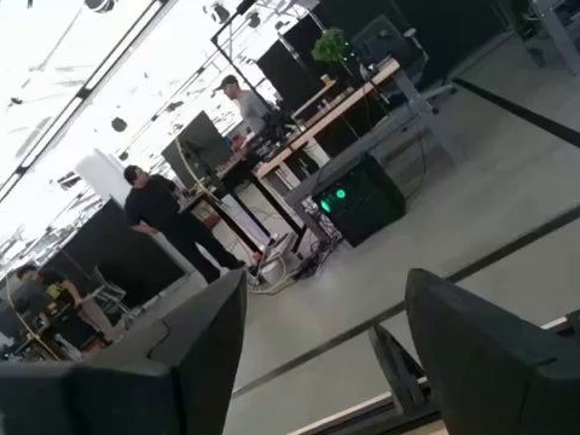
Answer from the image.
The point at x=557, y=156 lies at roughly 1.98 m from the camera.
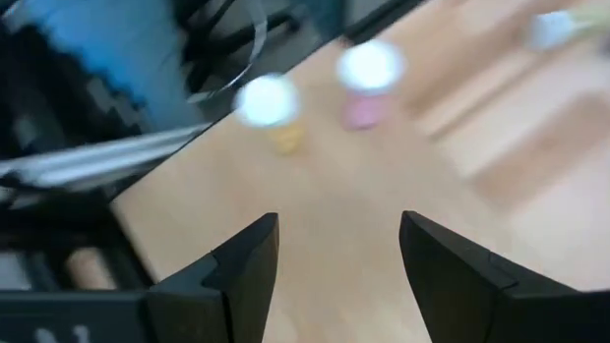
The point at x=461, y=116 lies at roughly 0.25 m from the camera.
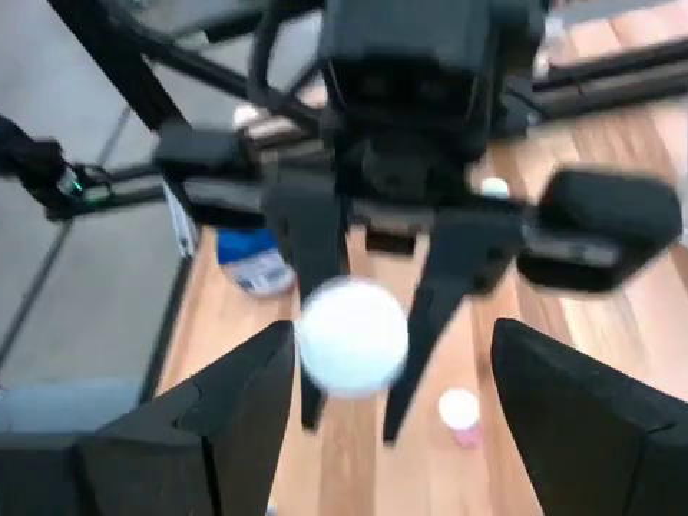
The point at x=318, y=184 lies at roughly 0.17 m from the camera.
